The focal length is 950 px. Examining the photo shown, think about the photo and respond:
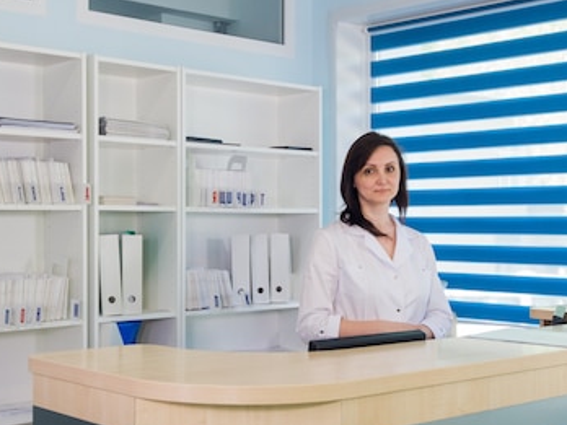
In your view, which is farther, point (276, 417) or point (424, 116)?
point (424, 116)

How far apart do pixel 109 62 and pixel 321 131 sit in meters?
1.50

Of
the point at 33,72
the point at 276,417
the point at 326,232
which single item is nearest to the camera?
the point at 276,417

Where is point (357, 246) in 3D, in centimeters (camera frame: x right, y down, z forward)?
(26, 12, 337)

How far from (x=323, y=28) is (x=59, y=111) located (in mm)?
1973

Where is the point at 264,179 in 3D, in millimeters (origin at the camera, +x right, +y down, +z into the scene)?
(-104, -181, 5304)

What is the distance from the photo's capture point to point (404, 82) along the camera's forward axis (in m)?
5.42

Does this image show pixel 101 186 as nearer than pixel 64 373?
No

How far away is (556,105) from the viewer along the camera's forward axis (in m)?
4.66

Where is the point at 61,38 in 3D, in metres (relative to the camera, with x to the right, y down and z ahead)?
(-1.03, -0.81, 4.43)

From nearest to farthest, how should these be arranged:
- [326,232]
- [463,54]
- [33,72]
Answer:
[326,232] < [33,72] < [463,54]

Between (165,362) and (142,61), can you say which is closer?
(165,362)

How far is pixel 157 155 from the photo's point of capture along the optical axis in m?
4.52

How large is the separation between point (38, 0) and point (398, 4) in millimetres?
1925

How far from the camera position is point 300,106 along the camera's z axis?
17.3 ft

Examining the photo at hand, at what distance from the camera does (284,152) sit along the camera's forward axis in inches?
196

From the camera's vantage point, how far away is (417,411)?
7.26 feet

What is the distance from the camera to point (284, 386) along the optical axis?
2004 millimetres

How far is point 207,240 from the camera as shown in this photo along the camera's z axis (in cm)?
500

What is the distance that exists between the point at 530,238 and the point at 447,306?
1364mm

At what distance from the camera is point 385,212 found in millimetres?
3392

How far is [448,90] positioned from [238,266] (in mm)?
1484

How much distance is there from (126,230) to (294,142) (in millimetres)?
1172
